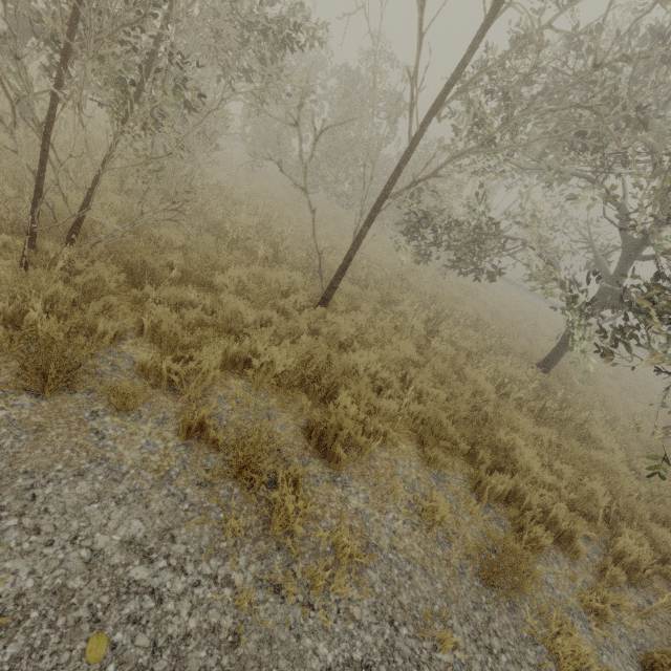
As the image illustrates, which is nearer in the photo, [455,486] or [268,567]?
[268,567]

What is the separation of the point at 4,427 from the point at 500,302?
64.6ft

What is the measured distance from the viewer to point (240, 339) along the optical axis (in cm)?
508

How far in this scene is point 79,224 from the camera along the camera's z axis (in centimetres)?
470

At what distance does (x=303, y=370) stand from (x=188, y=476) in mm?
1991

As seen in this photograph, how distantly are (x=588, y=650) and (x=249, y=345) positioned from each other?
4892 millimetres

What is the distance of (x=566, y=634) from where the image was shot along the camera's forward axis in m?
3.35

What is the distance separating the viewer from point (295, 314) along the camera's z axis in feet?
21.2

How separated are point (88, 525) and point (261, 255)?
240 inches

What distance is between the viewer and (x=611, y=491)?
6277mm

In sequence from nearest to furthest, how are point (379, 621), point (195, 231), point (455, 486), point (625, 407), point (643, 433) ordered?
point (379, 621)
point (455, 486)
point (195, 231)
point (643, 433)
point (625, 407)

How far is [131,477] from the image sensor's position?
9.11 feet

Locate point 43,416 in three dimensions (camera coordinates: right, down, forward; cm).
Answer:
(-249, 69, 286)

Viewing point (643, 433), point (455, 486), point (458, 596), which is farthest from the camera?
point (643, 433)

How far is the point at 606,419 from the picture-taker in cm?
967

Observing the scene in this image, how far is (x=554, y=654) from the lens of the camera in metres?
3.13

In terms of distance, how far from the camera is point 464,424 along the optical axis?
6.07 metres

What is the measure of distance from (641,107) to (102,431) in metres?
8.85

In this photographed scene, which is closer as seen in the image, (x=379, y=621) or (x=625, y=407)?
(x=379, y=621)

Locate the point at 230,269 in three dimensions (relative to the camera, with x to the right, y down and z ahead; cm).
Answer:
(-184, -115, 587)

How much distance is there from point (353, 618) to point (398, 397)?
12.0 feet

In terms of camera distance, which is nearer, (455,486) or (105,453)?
(105,453)

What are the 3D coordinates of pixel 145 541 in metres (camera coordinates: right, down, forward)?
(-1.39, 1.51, 2.46)
